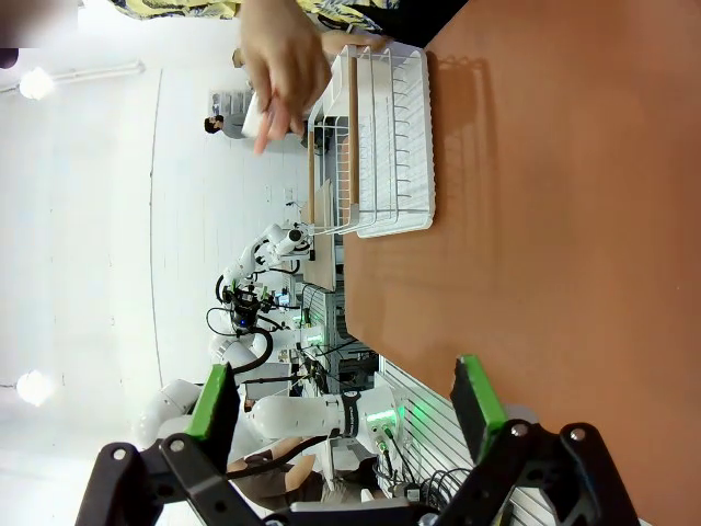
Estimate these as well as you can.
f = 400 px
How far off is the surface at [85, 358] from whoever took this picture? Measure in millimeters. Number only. 4846
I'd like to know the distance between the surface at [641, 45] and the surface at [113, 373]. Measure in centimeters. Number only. 634.6
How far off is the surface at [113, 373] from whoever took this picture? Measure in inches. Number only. 197.9
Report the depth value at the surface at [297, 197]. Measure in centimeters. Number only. 591.0
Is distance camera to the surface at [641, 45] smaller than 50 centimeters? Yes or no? Yes.
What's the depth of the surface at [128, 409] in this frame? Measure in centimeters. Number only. 512.5
